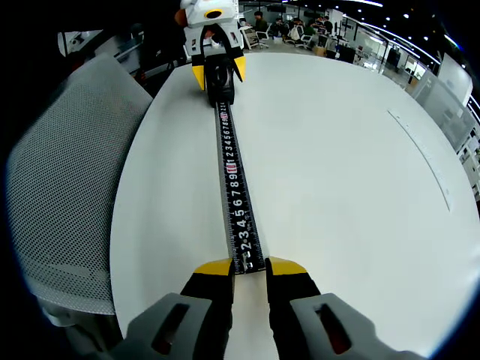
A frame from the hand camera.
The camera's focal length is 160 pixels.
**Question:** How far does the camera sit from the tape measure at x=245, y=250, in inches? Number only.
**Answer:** 4.6

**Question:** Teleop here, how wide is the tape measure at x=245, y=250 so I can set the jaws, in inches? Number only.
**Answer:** 0.9

